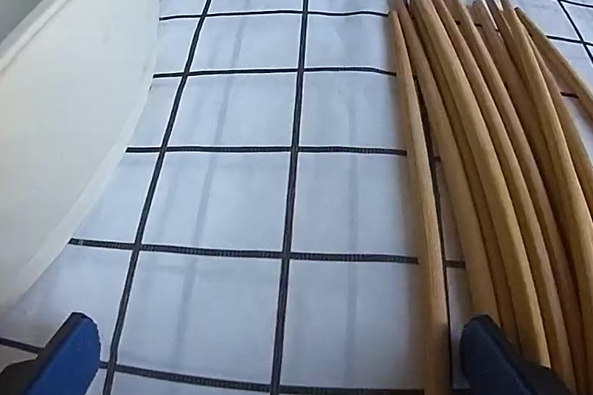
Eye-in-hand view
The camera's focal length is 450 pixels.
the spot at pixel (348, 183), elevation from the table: 0.000 meters
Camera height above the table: 0.122 meters
